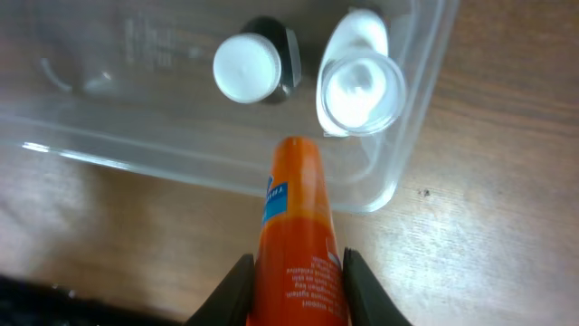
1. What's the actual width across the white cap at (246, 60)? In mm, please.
The white cap at (246, 60): about 31 mm.
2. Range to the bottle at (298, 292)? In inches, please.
About 2.9 in.
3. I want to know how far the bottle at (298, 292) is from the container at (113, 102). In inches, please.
Straight line: 10.8 in.
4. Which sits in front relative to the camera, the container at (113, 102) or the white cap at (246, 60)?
I'd say the white cap.
